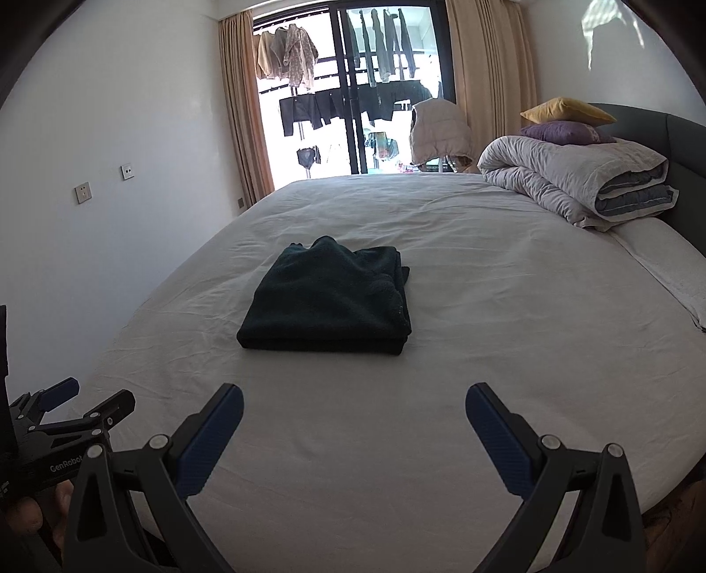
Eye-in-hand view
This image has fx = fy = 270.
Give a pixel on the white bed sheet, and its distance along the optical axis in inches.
(353, 463), 9 inches
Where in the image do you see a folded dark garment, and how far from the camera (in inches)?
(329, 300), 16 inches
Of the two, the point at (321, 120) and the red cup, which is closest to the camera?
No red cup visible
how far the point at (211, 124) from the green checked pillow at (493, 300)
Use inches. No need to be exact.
No green checked pillow in this image
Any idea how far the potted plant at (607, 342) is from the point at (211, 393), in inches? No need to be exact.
Not in the image
